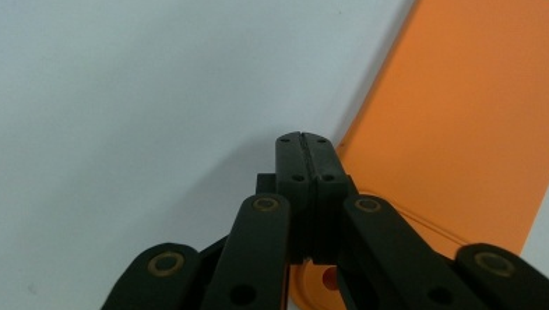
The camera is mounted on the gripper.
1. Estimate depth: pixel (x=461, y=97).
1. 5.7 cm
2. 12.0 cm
2
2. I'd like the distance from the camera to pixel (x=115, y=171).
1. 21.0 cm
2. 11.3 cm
2
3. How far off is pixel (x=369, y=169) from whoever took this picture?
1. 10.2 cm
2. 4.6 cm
1
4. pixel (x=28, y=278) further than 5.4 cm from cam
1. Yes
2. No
1
